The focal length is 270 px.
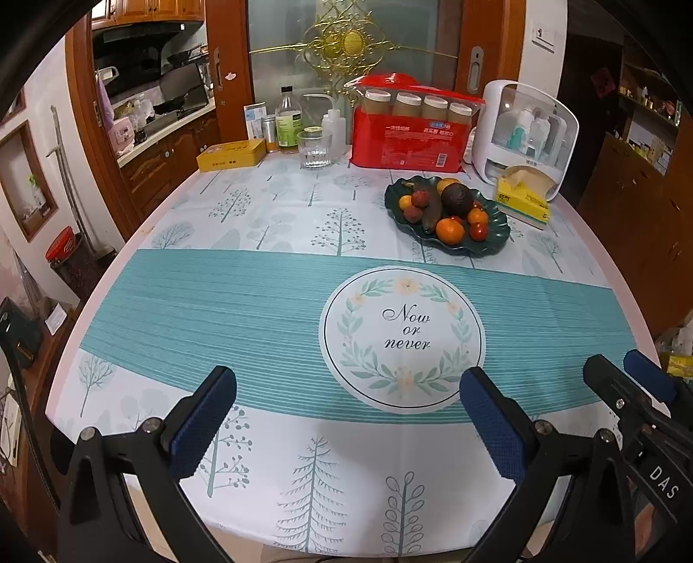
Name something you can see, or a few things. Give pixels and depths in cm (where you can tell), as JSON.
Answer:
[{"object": "dark banana", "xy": [433, 215], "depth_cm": 40.7}, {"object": "glass", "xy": [314, 149]}, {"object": "yellow tissue box", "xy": [522, 202], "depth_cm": 44.9}, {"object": "dark green scalloped plate", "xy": [498, 241], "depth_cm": 38.9}, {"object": "white storage box", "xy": [527, 130], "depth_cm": 48.5}, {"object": "yellow tin", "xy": [231, 153], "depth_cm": 58.7}]

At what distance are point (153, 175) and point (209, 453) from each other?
1.595m

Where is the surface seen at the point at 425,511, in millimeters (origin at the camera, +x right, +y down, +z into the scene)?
(75, 201, 176)

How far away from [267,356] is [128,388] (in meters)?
0.199

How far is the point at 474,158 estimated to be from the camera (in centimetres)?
60.4

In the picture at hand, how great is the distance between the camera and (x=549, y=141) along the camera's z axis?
0.466m

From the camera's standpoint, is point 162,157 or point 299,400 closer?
point 299,400

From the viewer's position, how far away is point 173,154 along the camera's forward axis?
49.93 inches

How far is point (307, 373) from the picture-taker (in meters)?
0.271

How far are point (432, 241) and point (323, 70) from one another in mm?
610

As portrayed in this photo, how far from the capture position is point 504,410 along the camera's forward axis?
7.3 cm

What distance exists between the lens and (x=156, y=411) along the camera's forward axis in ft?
0.742

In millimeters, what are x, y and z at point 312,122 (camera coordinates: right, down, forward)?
(-90, -480, 633)

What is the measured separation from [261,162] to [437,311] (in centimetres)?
59.2

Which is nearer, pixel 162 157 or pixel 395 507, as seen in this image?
pixel 395 507

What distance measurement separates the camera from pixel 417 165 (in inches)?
22.97

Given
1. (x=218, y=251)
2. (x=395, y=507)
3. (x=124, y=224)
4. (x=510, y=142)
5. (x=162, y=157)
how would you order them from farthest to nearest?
(x=162, y=157) > (x=124, y=224) > (x=510, y=142) > (x=218, y=251) > (x=395, y=507)

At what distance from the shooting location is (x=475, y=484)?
18.9 centimetres
